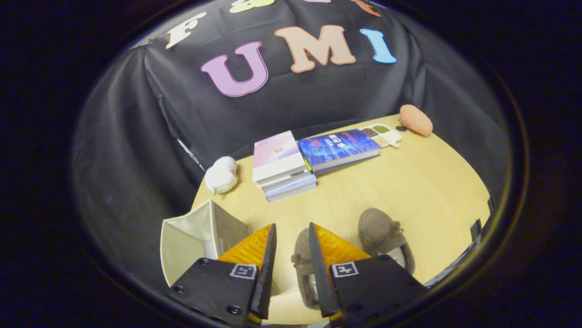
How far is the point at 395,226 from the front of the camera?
23.2 cm

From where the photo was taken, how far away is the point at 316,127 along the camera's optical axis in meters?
0.778

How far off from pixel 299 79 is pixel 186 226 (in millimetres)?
782

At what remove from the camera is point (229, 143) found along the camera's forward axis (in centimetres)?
77.6

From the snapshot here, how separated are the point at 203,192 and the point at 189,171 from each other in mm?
260

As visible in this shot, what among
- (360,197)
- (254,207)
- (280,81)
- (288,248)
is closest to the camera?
(288,248)

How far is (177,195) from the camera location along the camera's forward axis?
1.929ft

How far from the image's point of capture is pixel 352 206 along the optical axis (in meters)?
0.373

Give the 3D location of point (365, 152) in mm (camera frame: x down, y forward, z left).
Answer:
(-66, 459, -236)

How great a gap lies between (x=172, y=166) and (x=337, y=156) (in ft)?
2.606

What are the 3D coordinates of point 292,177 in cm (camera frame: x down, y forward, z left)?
(2.6, 43.2, 0.8)

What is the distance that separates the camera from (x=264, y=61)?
1.622 ft

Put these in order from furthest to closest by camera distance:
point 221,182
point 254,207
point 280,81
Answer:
point 280,81 → point 221,182 → point 254,207

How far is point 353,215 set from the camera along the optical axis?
352 mm

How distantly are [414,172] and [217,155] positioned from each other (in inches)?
38.39

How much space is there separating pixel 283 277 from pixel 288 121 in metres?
0.747

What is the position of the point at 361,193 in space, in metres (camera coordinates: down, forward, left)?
(0.077, 0.394, -0.190)

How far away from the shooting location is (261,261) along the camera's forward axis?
77mm

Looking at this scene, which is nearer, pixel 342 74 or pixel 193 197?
pixel 342 74

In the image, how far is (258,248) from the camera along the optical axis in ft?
0.308

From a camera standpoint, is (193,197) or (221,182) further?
(193,197)

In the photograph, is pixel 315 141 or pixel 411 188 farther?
pixel 315 141

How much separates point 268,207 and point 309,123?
54.5cm
